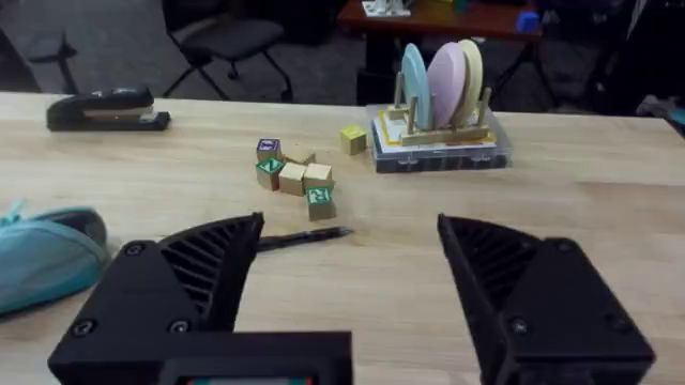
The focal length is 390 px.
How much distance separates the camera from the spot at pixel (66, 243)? 0.38 m.
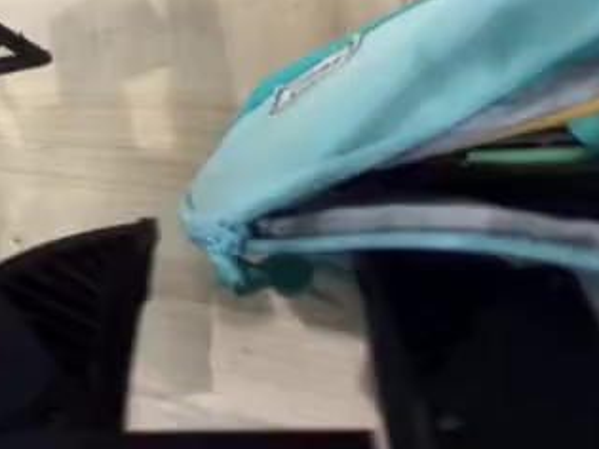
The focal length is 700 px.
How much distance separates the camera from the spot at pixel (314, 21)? 0.26 m.
